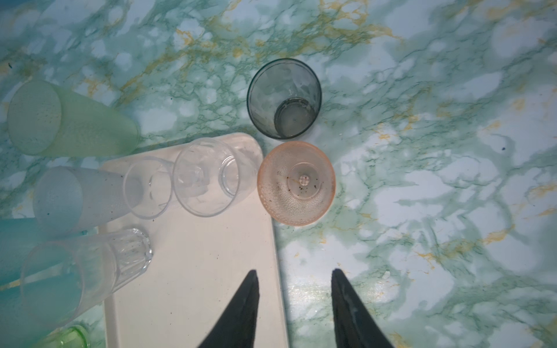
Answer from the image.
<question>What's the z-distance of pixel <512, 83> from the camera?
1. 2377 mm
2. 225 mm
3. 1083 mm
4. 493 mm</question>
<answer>2. 225 mm</answer>
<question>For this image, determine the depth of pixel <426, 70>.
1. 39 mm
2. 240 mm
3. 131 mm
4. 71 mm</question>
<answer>2. 240 mm</answer>
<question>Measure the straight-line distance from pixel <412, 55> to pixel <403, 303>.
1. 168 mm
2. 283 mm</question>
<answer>2. 283 mm</answer>
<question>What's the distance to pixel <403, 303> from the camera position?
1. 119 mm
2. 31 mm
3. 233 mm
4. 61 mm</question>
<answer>3. 233 mm</answer>
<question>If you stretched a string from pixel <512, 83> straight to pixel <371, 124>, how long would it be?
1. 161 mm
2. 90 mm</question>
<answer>1. 161 mm</answer>
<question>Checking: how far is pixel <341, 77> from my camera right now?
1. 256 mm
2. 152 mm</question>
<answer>1. 256 mm</answer>
